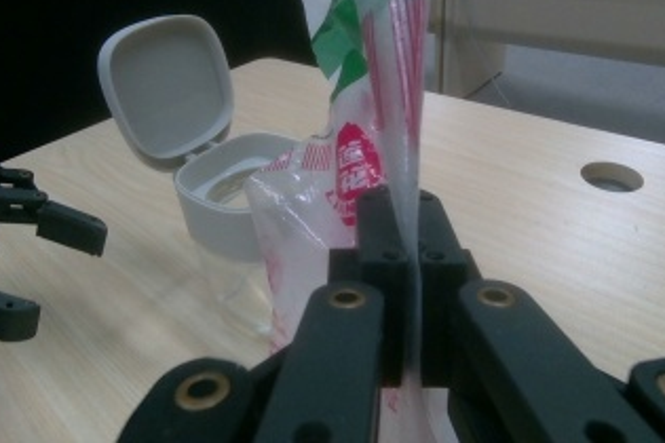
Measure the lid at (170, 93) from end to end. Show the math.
Actual size ≈ 7.6 cm
Edges: (146, 22), (190, 152)
Size in the image = √((190 − 146)² + (152 − 22)²) = 137 px
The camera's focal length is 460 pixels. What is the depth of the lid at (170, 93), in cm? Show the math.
Depth = focal length × actual size / size in the image = 460 × 7.6 / 137 = 25.5 cm
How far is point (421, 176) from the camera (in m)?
0.42
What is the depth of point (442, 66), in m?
1.80
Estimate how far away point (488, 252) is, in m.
0.34
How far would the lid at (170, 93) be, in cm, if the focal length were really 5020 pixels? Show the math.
Depth = focal length × actual size / size in the image = 5020 × 7.6 / 137 = 278.5 cm
